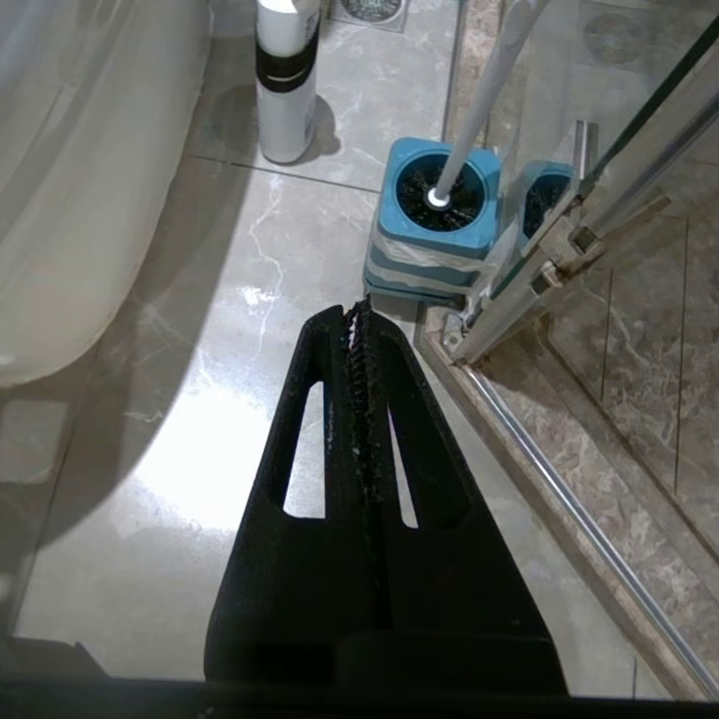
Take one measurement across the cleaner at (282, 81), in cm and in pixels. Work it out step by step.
True size ≈ 5.7 cm
Edges: (257, 81), (316, 81)
Apparent size = 316 − 257 = 59 px
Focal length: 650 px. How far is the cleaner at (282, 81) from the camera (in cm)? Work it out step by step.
Distance from the camera = focal length × true size ÷ apparent size = 650 × 5.7 ÷ 59 = 62.8 cm
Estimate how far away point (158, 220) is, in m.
0.717
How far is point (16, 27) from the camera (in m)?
0.312
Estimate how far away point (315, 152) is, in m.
0.740
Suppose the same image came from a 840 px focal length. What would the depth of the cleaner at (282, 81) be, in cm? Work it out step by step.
Distance from the camera = focal length × true size ÷ apparent size = 840 × 5.7 ÷ 59 = 81.2 cm
